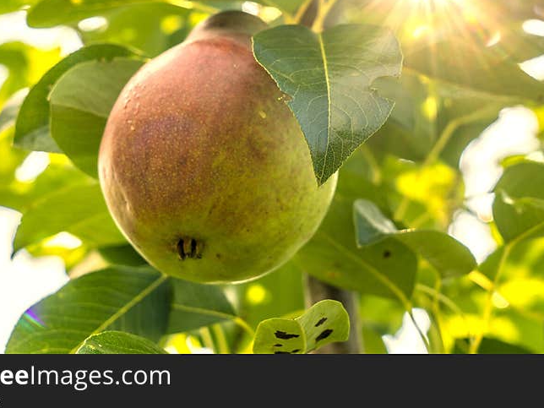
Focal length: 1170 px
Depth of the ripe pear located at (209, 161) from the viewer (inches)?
12.6in

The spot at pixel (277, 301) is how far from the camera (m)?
0.468m

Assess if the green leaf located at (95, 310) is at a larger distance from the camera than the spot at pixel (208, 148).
yes

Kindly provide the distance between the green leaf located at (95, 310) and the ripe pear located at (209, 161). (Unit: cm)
9.4cm

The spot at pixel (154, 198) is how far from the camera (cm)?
32.3cm

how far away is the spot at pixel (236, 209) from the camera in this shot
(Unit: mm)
323mm

